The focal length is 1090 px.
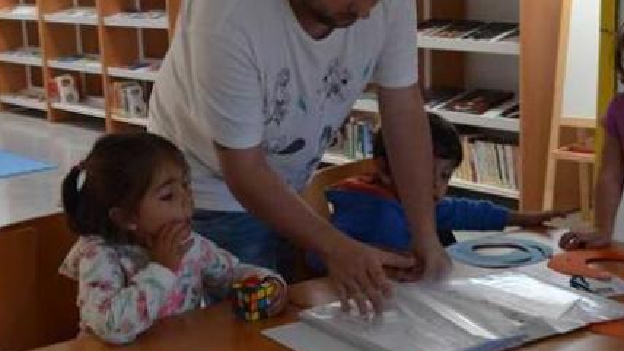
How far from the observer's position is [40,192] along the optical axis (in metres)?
5.75

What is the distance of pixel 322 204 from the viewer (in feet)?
8.25

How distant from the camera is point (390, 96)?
2114 millimetres

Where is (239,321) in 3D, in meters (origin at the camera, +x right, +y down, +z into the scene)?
(-0.12, 0.24, 1.76)

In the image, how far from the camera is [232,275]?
1.94 meters

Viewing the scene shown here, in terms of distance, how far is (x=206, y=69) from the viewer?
186 cm

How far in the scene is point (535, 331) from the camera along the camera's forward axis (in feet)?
5.42

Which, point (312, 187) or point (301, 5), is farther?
point (312, 187)

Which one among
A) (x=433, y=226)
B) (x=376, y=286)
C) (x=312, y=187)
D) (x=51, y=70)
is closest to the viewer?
(x=376, y=286)

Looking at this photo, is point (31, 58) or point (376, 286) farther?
point (31, 58)

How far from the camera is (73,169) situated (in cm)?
188

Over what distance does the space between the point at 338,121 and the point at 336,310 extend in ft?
1.69

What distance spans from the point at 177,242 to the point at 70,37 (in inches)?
272

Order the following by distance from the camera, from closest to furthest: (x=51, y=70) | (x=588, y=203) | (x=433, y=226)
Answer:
(x=433, y=226), (x=588, y=203), (x=51, y=70)

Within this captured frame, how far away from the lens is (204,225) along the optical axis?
207 centimetres

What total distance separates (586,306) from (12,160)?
5338mm

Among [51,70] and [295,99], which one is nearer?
[295,99]

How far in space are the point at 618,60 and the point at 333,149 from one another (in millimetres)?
3416

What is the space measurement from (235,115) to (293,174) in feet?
1.12

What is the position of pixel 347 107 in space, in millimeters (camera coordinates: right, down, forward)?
(69, -133, 2129)

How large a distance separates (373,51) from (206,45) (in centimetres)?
35

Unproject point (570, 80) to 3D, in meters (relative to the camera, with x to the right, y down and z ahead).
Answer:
(1.09, -0.40, 4.65)

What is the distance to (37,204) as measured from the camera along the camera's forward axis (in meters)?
5.50
